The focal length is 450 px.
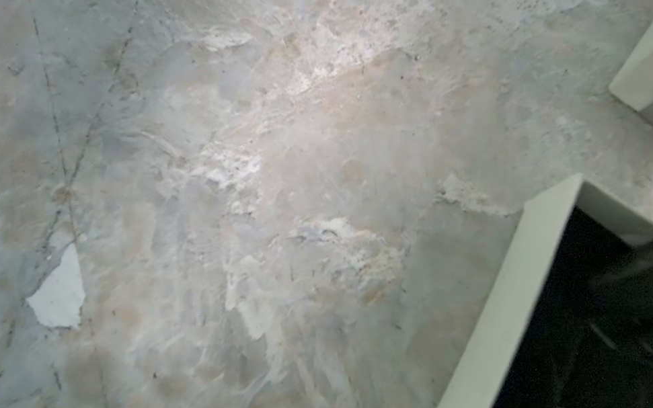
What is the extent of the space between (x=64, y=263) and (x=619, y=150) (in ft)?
0.566

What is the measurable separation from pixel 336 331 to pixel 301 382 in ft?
0.052

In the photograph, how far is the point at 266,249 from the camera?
0.449 feet

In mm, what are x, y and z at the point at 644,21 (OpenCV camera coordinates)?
(112, -60, 145)

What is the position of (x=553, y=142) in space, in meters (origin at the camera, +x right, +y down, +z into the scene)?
(0.074, -0.019, 0.139)

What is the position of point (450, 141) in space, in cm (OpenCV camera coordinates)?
(4.0, -1.9, 14.0)

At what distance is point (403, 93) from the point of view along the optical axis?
144 millimetres

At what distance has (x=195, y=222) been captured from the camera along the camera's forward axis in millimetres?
139

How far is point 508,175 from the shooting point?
0.137 metres

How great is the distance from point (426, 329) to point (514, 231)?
0.127ft

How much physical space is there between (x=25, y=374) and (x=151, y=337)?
0.034 meters

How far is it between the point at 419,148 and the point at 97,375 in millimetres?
109

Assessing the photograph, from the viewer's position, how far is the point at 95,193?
14.2cm

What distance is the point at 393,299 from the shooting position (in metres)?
0.132

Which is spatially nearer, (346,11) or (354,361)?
(354,361)

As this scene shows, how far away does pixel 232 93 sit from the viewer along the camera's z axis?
14.7 cm

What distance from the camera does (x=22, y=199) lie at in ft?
0.470

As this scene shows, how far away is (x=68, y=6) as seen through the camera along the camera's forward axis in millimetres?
155

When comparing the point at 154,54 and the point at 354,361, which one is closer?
the point at 354,361

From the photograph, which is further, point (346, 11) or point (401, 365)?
point (346, 11)

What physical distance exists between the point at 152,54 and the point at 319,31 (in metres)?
0.054
